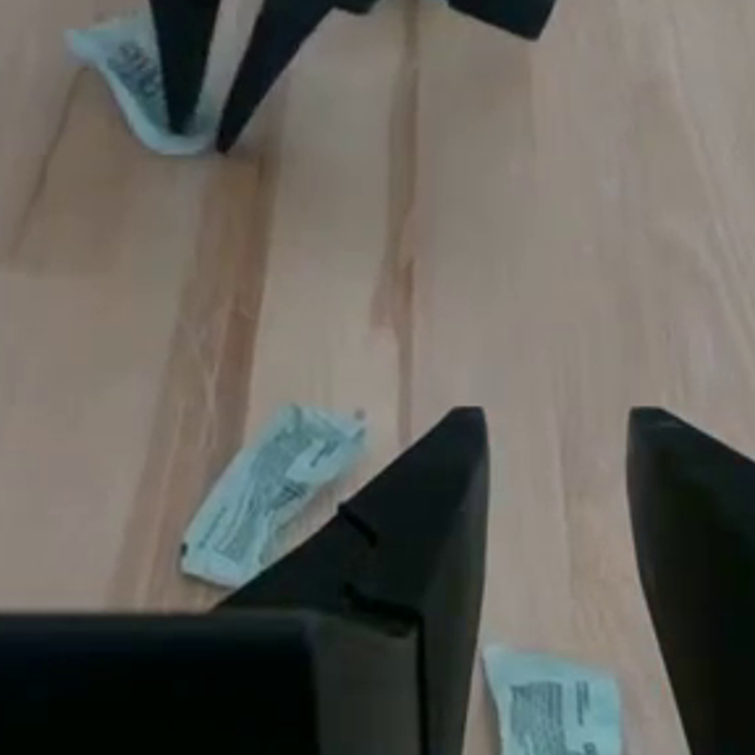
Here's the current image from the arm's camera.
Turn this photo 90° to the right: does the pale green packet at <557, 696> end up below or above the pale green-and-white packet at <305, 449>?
below
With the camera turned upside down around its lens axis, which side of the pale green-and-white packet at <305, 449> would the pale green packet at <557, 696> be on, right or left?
left
